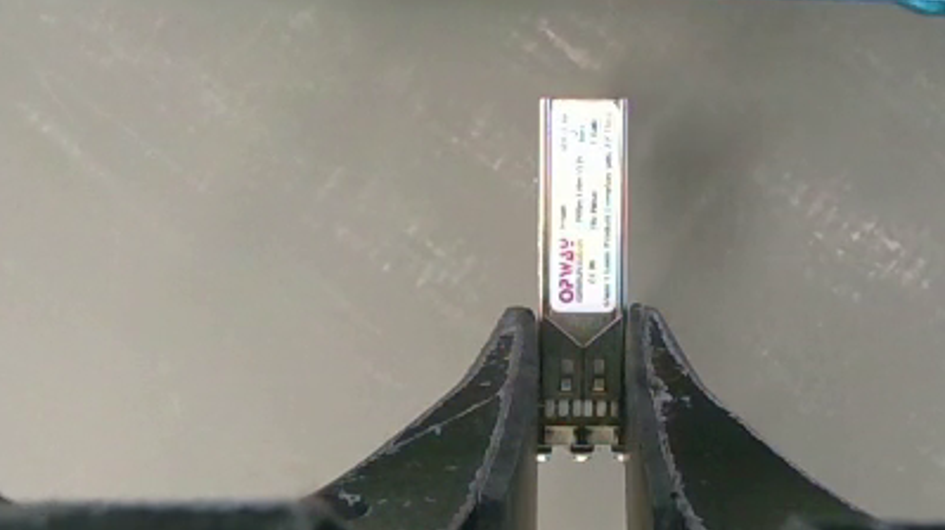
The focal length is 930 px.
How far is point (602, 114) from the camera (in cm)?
14.3
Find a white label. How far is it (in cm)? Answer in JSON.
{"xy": [583, 128], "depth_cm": 14.3}
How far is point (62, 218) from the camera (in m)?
0.183
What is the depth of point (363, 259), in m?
0.181
